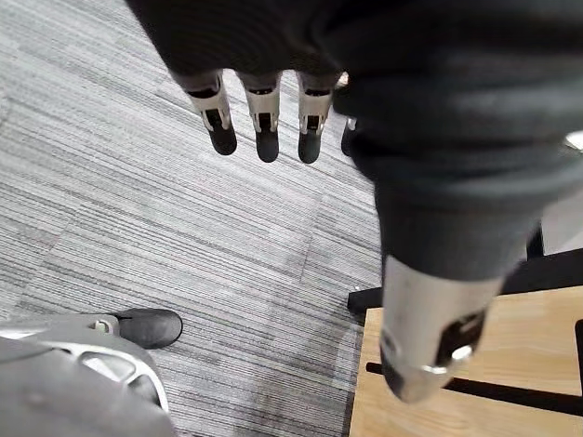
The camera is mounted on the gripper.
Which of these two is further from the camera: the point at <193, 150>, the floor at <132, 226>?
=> point at <193, 150>
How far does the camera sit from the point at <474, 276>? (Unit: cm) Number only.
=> 6.5
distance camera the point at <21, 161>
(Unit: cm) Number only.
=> 52.6
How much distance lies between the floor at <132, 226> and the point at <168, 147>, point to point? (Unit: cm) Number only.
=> 18.8
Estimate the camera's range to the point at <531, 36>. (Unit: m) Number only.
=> 0.041
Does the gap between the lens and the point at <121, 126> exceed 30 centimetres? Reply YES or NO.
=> YES
